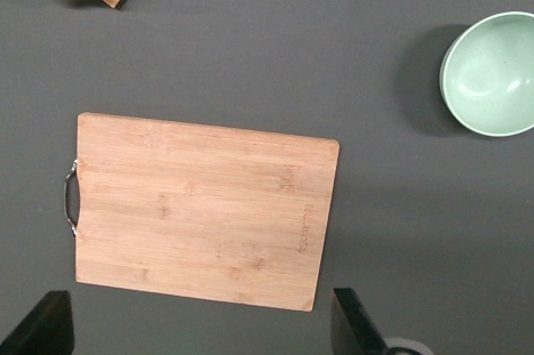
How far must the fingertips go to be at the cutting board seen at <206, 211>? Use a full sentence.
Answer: The cutting board seen at <206, 211> sits 16.4 inches from the gripper's fingertips.
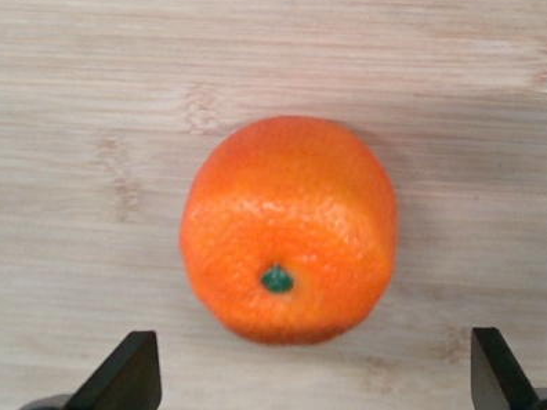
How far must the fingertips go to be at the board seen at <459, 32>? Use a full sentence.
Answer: The board seen at <459, 32> sits 4.5 inches from the gripper's fingertips.
